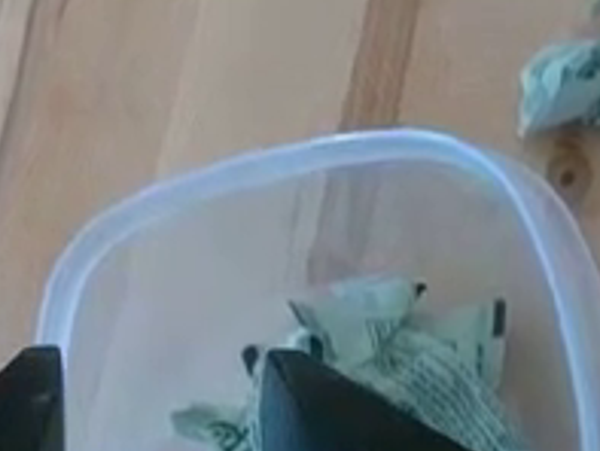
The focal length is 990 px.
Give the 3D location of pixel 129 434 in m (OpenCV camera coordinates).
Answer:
(-0.038, 0.046, 0.217)

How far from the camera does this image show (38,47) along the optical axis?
268mm

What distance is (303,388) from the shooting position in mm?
97

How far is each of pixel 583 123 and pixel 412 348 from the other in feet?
0.197

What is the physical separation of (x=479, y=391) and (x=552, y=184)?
49 mm

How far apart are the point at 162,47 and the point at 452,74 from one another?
7.4 cm

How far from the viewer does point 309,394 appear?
9.5 cm

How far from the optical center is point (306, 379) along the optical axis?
0.099 metres

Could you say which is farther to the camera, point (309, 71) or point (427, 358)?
point (309, 71)

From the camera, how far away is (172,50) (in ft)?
0.817

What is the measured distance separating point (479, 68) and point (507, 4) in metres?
0.015

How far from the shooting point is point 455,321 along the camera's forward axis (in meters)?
0.186

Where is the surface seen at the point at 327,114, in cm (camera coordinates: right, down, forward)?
(0.5, -2.5, 22.6)

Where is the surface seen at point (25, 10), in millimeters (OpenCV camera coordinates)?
(-79, -62, 275)

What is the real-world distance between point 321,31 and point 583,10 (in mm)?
55

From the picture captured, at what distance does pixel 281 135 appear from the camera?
229mm

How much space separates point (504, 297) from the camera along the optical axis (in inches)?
7.81

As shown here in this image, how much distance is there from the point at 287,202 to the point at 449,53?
4.6 cm

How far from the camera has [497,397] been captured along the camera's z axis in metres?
0.176
